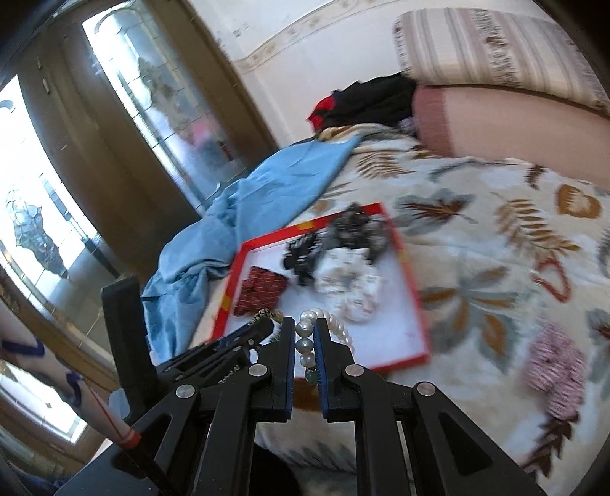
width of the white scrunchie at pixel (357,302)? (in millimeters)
About 77 mm.
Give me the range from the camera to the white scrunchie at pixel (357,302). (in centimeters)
About 24.7 cm.
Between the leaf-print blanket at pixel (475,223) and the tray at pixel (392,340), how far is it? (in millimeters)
About 222 mm.
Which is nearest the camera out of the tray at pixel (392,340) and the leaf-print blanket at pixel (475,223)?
The tray.
